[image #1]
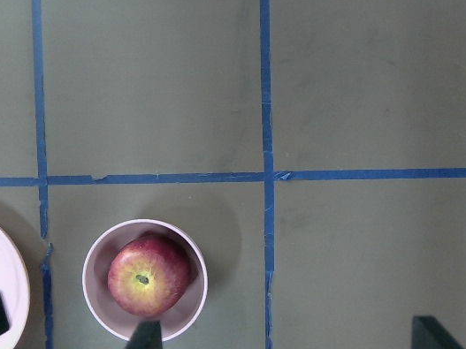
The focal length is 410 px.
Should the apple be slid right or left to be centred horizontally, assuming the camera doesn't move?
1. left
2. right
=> 2
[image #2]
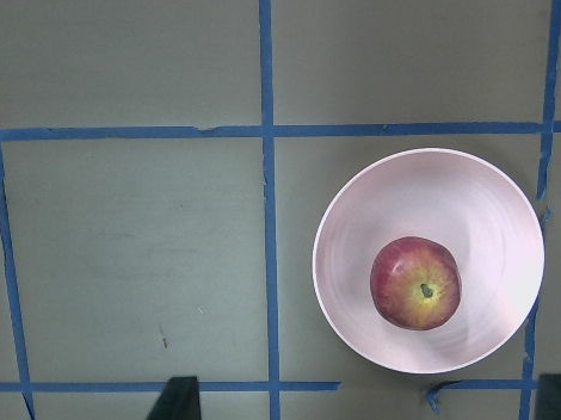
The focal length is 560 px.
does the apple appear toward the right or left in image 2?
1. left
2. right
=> 2
